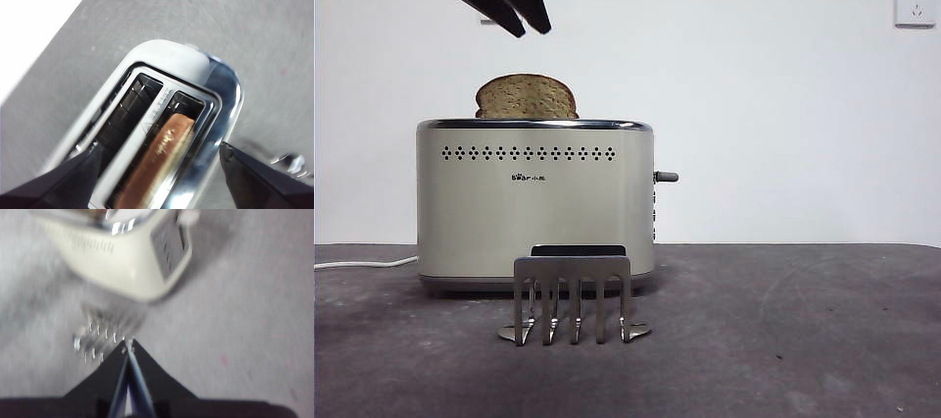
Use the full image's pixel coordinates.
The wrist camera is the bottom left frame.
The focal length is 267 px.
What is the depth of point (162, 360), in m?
0.41
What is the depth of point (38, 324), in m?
0.53
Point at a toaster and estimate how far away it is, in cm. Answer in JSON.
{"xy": [131, 249], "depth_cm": 36.1}
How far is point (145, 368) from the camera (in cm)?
9.8
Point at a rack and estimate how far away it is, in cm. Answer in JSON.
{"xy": [106, 331], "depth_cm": 47.1}
